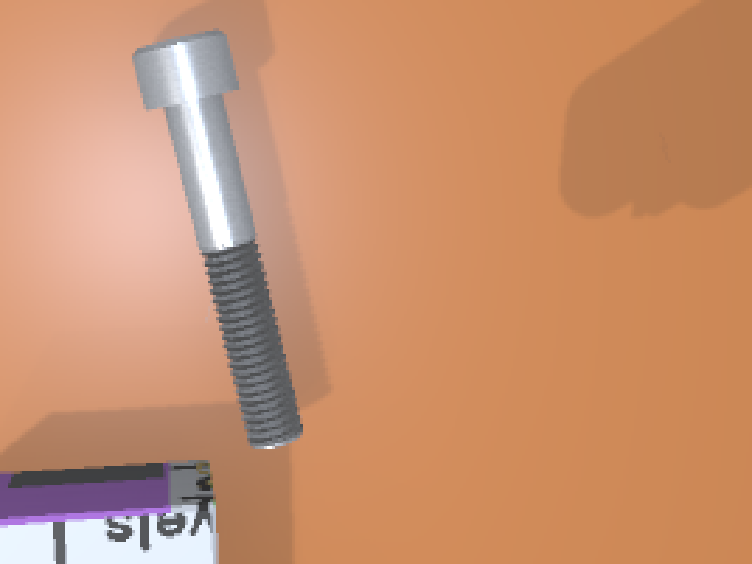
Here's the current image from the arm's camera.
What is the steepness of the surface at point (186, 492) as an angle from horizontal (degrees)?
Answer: 89
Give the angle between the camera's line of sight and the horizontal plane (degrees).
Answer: 75
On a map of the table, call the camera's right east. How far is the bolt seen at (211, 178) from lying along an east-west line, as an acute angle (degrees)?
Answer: 77
